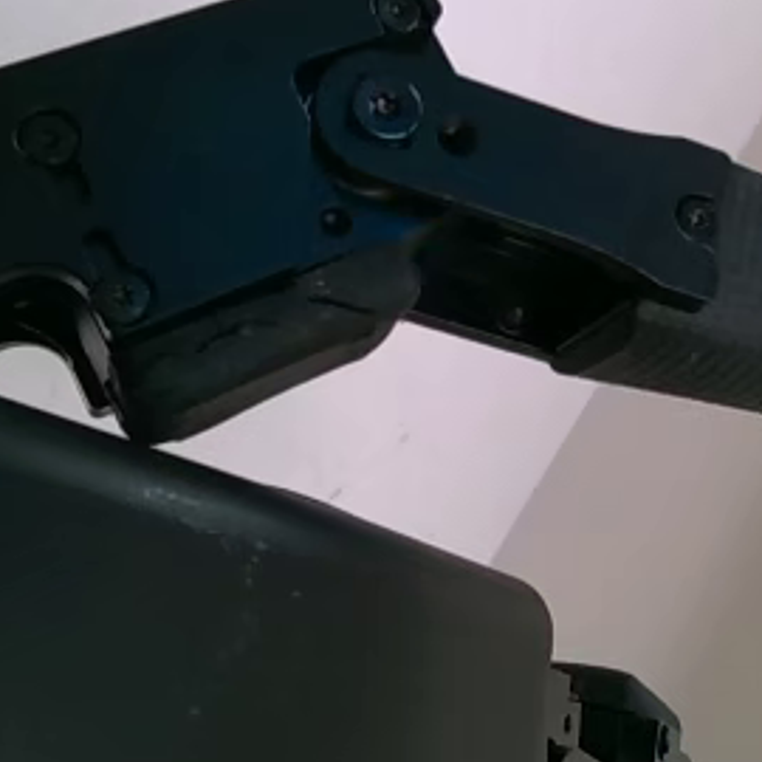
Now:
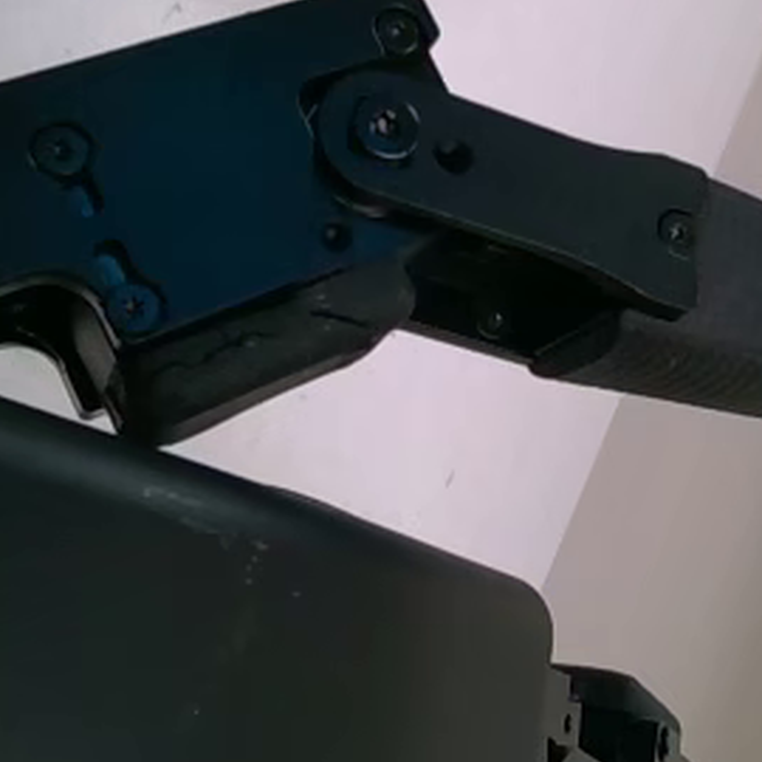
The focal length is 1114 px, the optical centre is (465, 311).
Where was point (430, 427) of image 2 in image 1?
[388, 380]
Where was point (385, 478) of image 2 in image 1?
[334, 422]
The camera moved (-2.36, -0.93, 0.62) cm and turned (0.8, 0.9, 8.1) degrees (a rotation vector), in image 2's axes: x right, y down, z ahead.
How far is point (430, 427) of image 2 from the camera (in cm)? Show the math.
In image 1: (388, 380)
Lens distortion: small
Corrected for the turn = (388, 380) rotated by (-0.8, -0.9, -8.1) degrees = (382, 407)
Disparity in x = 382 - 430 = -48 px
Pixels from centre = 382 - 465 = -83 px
Depth = (focal length * move right - pixels from centre * move ahead) / disparity = (1114 * (-2.36) - (-83) * 0.62) / (-48) = (-2629.04 - (-51.46)) / (-48) = -2577.58 / (-48) = 53.7 cm
